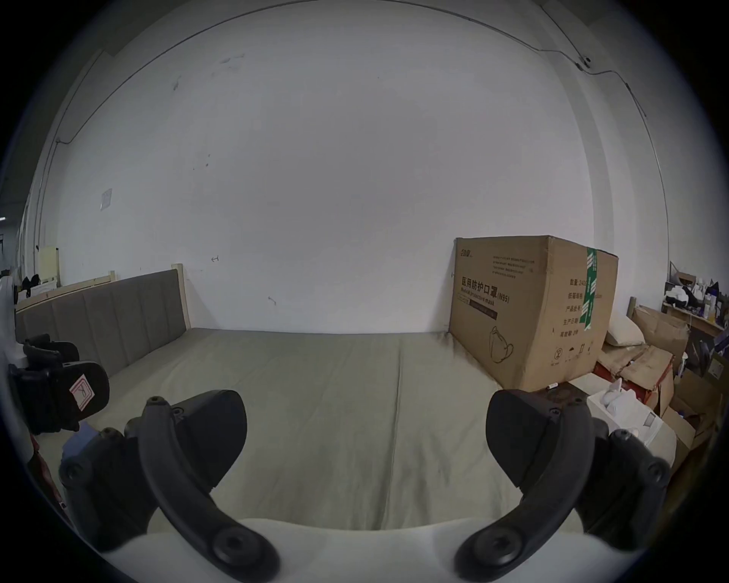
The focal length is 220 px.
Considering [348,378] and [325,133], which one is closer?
[348,378]

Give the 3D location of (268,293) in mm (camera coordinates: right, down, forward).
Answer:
(-487, 8, 1024)

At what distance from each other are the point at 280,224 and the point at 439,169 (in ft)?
2.75

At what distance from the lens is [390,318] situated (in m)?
1.08

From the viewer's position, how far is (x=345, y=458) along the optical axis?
363 mm

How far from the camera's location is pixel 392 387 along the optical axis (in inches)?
24.78

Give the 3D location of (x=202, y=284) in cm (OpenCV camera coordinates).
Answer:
(-90.5, -4.0, 99.0)

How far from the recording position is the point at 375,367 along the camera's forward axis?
0.75 metres

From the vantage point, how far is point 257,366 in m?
0.71

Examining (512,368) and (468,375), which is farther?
(468,375)

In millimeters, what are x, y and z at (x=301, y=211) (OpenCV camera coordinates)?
(-299, -383, 956)

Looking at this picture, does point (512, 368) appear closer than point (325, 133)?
Yes

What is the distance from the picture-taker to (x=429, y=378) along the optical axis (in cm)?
67.2

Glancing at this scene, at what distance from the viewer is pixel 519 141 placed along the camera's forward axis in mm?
885

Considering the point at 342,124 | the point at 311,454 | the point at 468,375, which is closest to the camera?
the point at 311,454

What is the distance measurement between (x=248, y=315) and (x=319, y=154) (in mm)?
902

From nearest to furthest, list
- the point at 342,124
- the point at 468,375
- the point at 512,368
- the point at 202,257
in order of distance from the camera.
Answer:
the point at 512,368 < the point at 468,375 < the point at 342,124 < the point at 202,257

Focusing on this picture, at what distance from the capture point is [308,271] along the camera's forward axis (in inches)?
39.99

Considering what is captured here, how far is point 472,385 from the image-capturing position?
1.997 feet

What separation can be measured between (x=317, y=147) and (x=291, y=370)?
3.305ft

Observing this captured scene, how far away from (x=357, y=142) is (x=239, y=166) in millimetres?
625

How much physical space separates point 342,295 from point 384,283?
0.697 feet

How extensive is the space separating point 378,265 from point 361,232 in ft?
0.58
